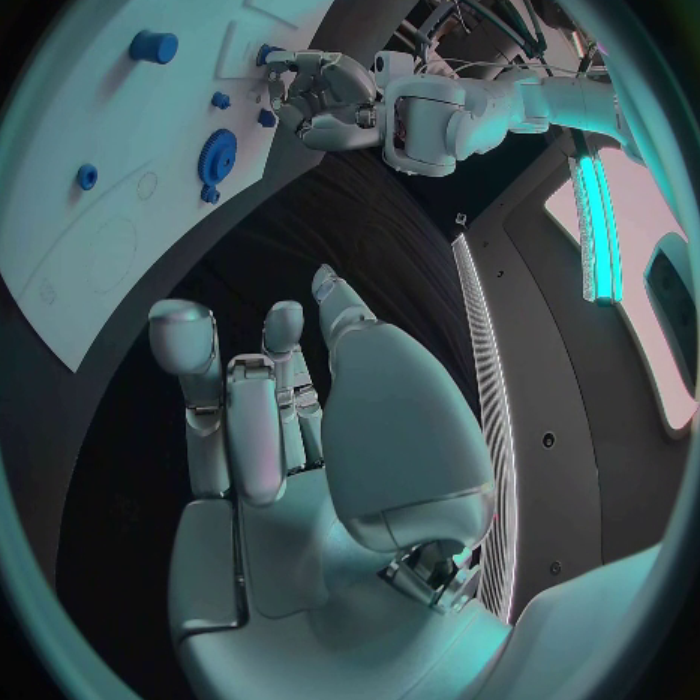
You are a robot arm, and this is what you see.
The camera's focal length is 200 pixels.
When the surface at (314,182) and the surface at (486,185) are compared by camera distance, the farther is the surface at (486,185).
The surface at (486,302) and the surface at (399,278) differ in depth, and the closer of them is the surface at (399,278).
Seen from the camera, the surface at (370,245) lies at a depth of 1.23 meters.
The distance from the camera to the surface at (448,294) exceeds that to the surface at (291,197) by 0.82 meters.
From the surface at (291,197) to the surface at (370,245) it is 0.55 meters.
